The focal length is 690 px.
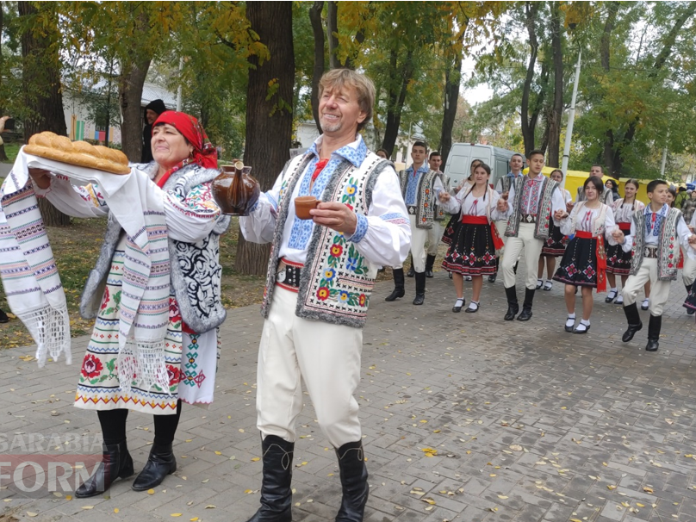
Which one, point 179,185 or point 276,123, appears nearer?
point 179,185

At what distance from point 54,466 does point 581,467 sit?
124 inches

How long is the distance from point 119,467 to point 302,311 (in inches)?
57.6

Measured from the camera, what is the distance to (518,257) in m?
9.19

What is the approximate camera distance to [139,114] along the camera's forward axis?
597 inches

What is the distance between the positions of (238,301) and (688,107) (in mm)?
18972

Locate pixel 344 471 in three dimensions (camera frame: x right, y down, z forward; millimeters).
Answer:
(-17, 1018, 3355)

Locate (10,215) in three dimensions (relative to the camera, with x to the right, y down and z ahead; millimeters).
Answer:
(-1491, -201, 3178)

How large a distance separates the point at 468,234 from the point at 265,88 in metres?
3.52

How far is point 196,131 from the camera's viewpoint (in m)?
3.59

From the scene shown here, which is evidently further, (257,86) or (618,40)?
(618,40)

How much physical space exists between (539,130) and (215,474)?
3403 cm

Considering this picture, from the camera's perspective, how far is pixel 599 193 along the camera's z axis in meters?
8.45

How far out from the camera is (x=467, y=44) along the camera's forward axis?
10.1m

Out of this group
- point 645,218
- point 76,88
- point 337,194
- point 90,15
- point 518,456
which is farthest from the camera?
point 76,88

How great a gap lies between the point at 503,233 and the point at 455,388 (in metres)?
4.95

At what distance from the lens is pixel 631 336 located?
824cm

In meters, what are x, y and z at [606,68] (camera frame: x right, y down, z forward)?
(8.80, -6.55, 23.02)

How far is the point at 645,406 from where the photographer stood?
5820 millimetres

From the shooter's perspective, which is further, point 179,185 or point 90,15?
point 90,15

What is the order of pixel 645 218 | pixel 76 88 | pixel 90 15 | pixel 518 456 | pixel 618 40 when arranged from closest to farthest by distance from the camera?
pixel 518 456 → pixel 645 218 → pixel 90 15 → pixel 76 88 → pixel 618 40

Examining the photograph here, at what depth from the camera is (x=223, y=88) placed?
14122mm

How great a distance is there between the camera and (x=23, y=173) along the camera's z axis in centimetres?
310
